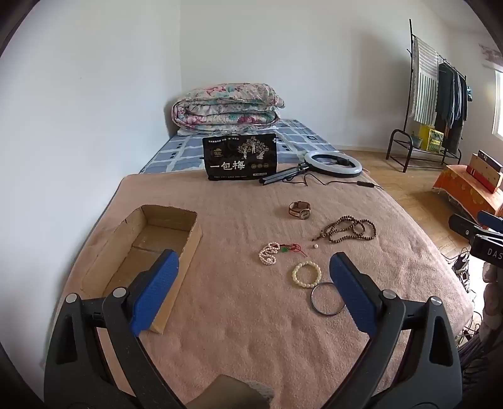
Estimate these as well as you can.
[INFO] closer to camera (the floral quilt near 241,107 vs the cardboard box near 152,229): cardboard box
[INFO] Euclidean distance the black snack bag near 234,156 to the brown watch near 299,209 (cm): 26.3
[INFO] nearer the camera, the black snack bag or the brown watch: brown watch
